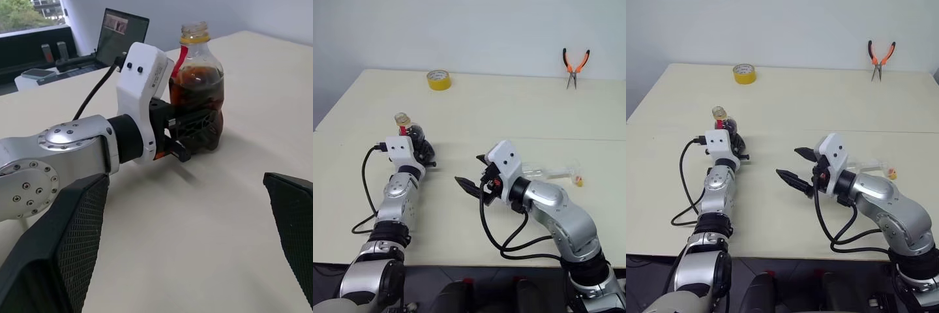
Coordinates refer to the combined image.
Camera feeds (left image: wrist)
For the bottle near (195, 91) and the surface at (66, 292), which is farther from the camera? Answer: the bottle near (195, 91)
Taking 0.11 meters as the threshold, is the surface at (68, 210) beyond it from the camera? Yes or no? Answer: no
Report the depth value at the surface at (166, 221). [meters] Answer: 0.25 meters
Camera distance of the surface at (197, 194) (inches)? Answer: 11 inches
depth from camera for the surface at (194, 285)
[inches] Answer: 8 inches
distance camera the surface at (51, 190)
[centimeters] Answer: 21 centimeters
